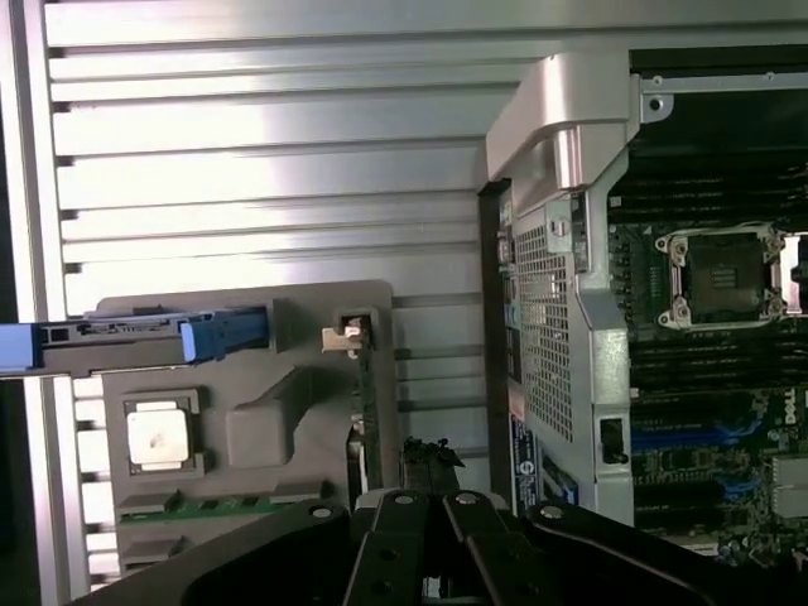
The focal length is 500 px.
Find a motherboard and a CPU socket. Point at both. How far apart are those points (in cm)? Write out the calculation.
Motherboard: pixel (708, 245), depth ≈ 36.4 cm
CPU socket: pixel (725, 270), depth ≈ 36.5 cm
Offset in the image plane ≈ 2.3 cm
Depth offset = 36.5 - 36.4 = 0.1 cm
Straight-line distance = √(offset in the image plane² + depth offset²) = √(2.3² + 0.1²) = 2.3 cm
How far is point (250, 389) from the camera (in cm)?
37.1
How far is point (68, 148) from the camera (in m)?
0.37
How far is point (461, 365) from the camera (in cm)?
38.3
